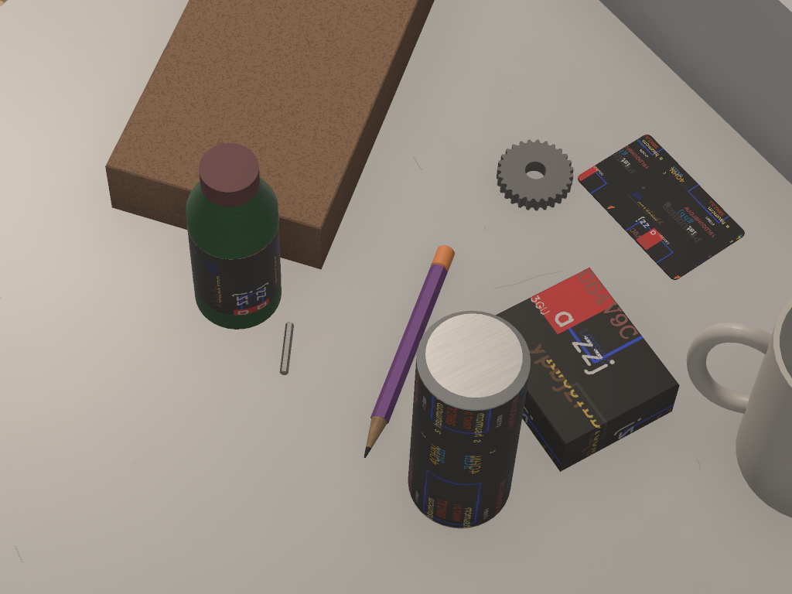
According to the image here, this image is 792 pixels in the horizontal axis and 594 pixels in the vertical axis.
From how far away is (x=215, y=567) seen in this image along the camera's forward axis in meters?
1.031

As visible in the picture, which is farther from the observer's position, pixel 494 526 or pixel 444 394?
pixel 494 526

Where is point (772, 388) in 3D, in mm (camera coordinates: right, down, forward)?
(182, 44, 991)

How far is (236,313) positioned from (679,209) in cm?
25.9

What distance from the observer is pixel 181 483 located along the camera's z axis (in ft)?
3.461

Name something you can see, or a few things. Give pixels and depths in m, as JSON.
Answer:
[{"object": "can", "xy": [466, 418], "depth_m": 0.941}, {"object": "bottle", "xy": [233, 239], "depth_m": 1.033}]

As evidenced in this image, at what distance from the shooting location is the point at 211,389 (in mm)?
1085

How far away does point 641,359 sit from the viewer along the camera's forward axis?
3.500ft

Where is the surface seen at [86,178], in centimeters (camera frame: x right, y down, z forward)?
(-17.5, -6.7, 115.5)

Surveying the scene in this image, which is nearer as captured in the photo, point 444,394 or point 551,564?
point 444,394

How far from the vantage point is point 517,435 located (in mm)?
991

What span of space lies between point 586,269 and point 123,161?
0.258 metres

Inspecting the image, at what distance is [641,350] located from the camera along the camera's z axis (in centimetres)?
107.0

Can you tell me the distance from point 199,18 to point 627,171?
259 mm

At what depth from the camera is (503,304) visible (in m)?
1.118

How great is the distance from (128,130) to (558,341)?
263 millimetres

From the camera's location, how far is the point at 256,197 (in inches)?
40.50

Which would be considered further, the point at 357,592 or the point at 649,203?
the point at 649,203
